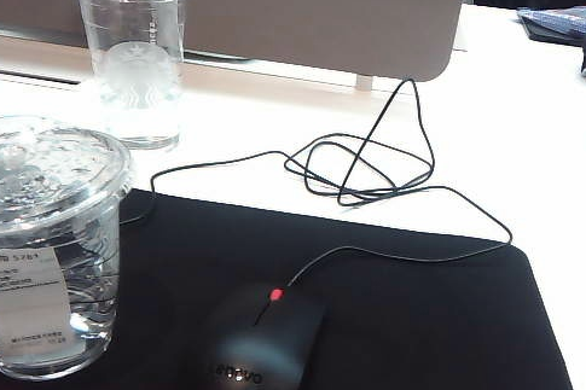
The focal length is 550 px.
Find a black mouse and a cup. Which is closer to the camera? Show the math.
Black mouse: pixel (255, 341), depth: about 27.0 cm
Cup: pixel (27, 190), depth: about 22.7 cm
Comparison: 22.7 < 27.0
Closer: cup
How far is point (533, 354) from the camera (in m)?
0.318
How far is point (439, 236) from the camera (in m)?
0.417
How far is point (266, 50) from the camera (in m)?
0.705
